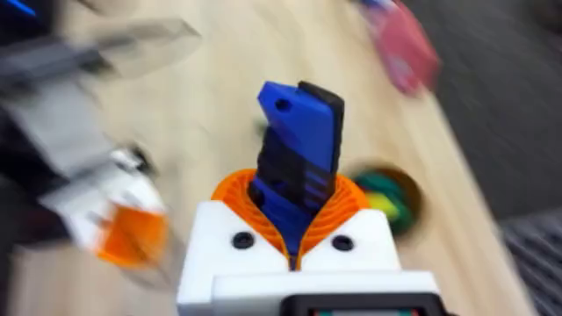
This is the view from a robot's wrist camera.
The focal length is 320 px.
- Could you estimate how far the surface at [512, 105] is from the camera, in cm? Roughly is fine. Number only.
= 186
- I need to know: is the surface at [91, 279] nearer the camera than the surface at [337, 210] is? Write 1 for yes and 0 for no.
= 0
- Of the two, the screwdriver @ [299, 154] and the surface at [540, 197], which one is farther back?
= surface at [540, 197]
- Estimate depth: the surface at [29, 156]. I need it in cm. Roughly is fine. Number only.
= 34
